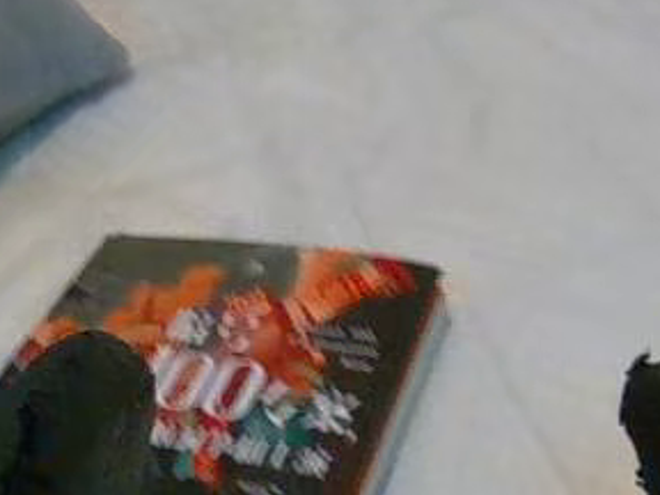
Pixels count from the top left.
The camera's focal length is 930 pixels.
The distance from the camera to the surface at 287,95 is 466 mm.
The camera is separated from the surface at 578,49 by 461 mm.
From the viewpoint, the surface at 154,134 is farther than the surface at 92,292 by approximately 107 mm.
From where the picture was taken, the surface at 429,173 is about 395 mm away.
